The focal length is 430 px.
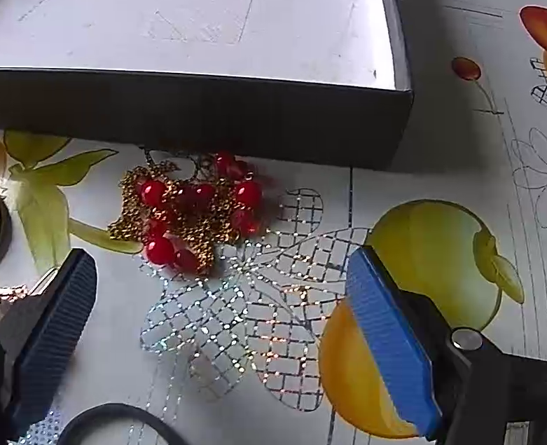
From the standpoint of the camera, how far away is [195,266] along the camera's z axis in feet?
0.460

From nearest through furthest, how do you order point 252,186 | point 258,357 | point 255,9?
point 258,357 → point 252,186 → point 255,9

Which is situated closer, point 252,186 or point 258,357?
point 258,357

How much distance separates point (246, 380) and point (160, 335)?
0.098ft

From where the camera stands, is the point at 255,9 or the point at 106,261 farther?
the point at 255,9

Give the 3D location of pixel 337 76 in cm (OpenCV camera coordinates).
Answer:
(3.0, -6.5, 18.7)

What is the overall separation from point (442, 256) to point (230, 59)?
0.406 ft

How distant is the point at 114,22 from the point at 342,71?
0.118m

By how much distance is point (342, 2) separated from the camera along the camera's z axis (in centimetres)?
21.6

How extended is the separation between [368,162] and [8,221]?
0.137 meters

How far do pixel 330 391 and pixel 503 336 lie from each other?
0.218 ft

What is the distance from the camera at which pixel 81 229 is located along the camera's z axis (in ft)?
0.465

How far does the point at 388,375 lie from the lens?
0.287 ft

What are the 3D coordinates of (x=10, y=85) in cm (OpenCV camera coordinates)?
(-10.1, -5.0, 13.7)

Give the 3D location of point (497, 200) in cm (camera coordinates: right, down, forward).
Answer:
(9.5, -0.5, 16.4)

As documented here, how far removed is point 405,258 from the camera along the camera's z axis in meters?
0.149

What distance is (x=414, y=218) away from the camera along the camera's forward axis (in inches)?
6.19

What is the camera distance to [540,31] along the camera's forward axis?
9.25 inches

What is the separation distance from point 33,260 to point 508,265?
0.175 meters

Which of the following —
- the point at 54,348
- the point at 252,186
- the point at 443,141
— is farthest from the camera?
the point at 443,141

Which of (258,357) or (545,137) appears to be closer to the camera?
(258,357)

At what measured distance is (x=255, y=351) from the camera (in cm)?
12.9

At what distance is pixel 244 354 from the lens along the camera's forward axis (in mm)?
129
